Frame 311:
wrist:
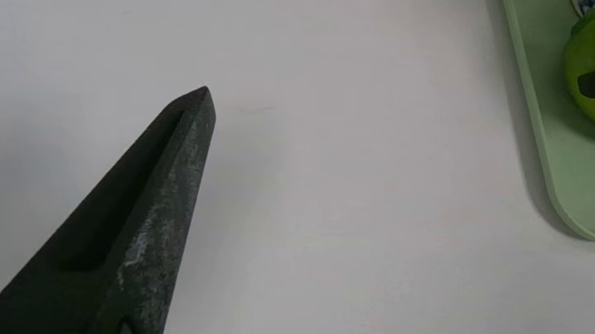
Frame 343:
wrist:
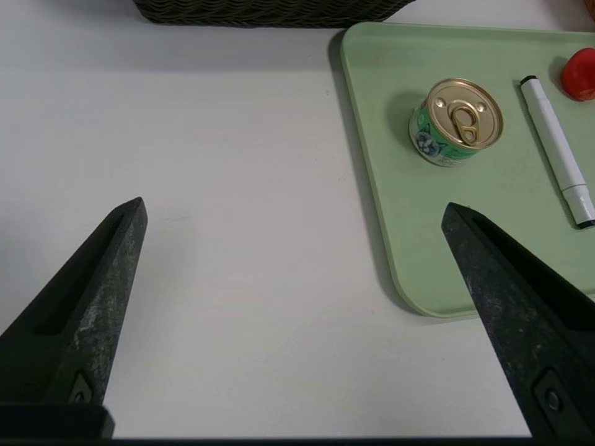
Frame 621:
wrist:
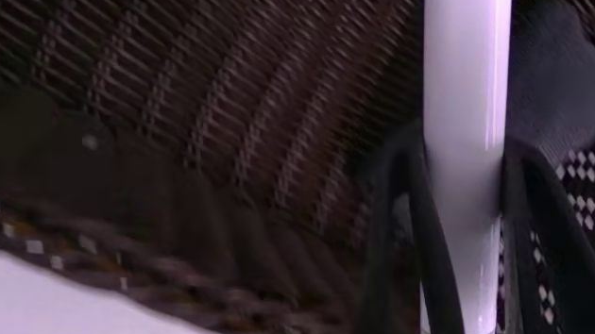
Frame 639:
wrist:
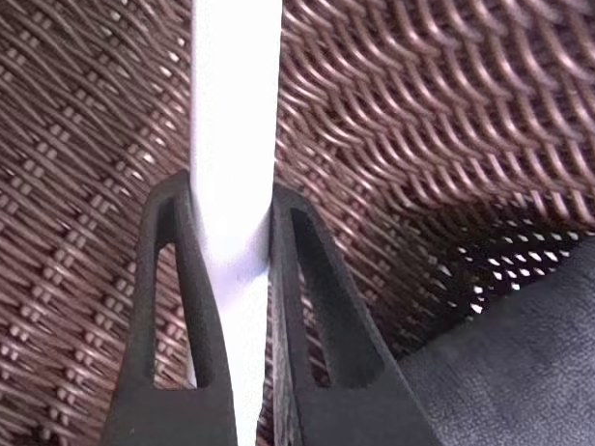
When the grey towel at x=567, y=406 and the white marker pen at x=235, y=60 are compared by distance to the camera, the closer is the white marker pen.
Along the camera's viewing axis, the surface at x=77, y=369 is 17.2 cm out.
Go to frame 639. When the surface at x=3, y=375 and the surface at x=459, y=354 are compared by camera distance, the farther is the surface at x=459, y=354.
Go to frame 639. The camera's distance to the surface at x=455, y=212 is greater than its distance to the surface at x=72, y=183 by 6.0 cm.
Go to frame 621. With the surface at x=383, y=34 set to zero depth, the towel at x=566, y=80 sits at -6.4 cm.
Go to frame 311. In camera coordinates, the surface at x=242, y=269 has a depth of 26.4 cm.
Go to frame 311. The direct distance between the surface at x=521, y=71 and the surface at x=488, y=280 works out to 11.8 cm.
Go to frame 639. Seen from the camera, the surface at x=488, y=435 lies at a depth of 18.6 cm.
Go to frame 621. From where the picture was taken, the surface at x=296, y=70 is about 29.0 cm away.
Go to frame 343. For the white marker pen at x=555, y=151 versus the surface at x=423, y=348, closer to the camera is the surface at x=423, y=348.
